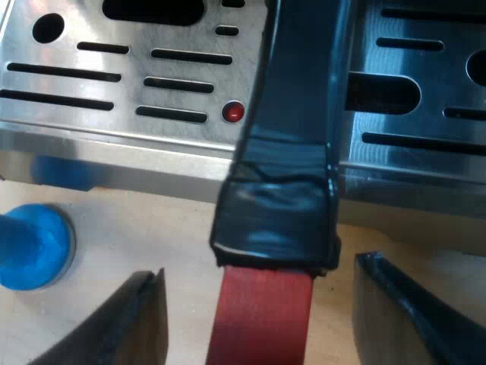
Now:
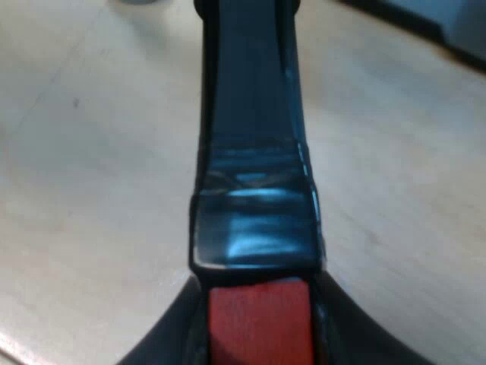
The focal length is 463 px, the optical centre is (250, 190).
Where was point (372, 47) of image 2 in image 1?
hidden
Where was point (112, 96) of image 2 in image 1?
out of view
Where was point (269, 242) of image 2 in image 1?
moved
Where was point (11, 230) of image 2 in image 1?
out of view
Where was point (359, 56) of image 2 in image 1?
hidden
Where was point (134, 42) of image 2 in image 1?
[46, 321]
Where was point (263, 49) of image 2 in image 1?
moved
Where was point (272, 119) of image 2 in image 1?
moved
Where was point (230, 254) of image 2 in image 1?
moved
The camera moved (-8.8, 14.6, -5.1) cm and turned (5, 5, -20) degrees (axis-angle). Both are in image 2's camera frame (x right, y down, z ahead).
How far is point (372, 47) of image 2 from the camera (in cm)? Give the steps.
In image 1: hidden, so can't triangulate
Depth by eye ~ 30.9 cm
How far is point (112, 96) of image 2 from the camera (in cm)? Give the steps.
In image 1: out of view, so can't triangulate
Depth by eye ~ 28.9 cm
